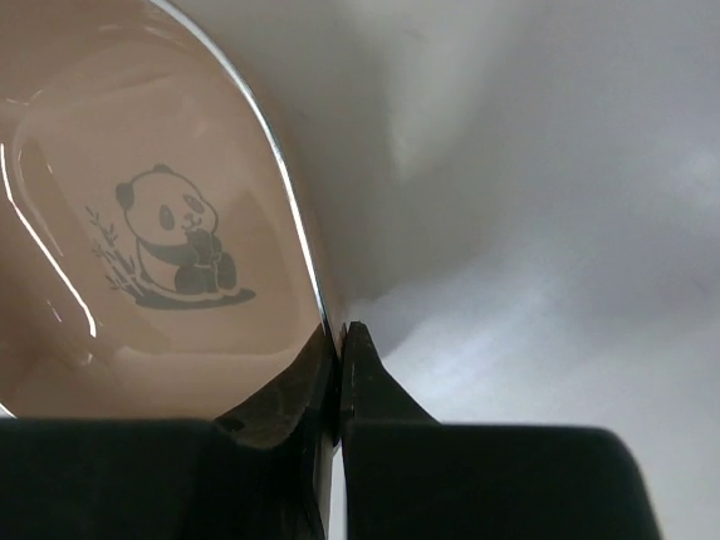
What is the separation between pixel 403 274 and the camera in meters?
0.152

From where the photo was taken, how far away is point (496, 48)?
119mm

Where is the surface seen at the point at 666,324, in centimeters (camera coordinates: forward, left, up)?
(14.0, -8.8, -1.6)

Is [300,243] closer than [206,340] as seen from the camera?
Yes

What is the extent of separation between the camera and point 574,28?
11.4cm

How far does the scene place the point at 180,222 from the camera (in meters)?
0.158

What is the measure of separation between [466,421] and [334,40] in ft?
0.420

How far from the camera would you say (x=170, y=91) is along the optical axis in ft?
0.461

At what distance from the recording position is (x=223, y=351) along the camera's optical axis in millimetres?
179

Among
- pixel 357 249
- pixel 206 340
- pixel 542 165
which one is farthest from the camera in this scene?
pixel 206 340

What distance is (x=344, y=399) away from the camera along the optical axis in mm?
87

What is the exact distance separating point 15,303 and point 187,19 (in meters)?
0.124

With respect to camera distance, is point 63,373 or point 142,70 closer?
point 142,70

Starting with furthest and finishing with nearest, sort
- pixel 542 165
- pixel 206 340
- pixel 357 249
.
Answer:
pixel 206 340, pixel 357 249, pixel 542 165

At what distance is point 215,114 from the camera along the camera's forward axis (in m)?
0.141

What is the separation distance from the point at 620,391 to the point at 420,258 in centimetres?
7.6

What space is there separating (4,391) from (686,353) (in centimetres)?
22.7

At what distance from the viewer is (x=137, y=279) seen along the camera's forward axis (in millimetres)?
172

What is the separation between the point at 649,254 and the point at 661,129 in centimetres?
3.3

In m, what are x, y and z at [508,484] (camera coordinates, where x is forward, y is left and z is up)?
(0.031, -0.009, -0.014)

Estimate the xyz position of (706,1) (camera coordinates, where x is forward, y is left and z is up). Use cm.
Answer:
(10.6, -7.6, 5.9)

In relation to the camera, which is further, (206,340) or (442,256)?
(206,340)

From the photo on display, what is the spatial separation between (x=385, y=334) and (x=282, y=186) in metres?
0.058
